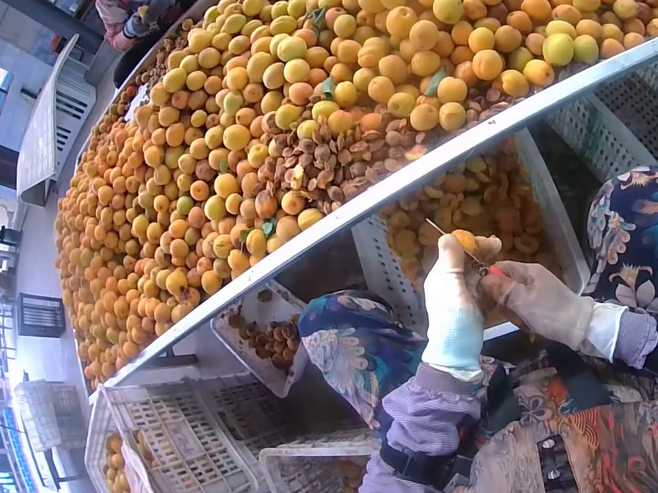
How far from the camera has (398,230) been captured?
73.0cm

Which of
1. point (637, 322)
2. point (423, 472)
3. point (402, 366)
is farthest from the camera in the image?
point (402, 366)

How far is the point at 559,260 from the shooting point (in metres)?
0.58

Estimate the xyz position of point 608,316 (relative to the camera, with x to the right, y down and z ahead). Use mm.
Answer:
(250, 68, 244)

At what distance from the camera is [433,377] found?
0.31 metres

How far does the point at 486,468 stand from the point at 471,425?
0.12 metres

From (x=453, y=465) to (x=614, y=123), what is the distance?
23.86 inches

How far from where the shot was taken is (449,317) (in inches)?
12.31

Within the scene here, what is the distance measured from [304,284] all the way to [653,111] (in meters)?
1.12

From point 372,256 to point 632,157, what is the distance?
0.54 meters

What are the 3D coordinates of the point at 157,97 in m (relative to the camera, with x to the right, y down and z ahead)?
(-0.381, -0.298, 0.633)

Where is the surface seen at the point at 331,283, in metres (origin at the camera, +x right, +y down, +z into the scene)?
(0.006, 0.108, 1.028)

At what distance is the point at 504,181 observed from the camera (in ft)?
2.09

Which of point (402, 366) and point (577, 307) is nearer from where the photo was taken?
point (577, 307)

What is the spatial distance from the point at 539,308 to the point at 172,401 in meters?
0.85

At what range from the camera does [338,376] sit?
1.407 feet

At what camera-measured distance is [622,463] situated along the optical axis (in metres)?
0.16

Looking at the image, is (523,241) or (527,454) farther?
(523,241)

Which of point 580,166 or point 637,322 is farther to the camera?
point 580,166

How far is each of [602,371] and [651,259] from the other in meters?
0.14

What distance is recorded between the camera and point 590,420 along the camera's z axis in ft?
0.73

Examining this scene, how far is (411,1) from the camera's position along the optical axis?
434 millimetres

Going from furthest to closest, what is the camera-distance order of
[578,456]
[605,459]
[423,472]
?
[423,472]
[578,456]
[605,459]
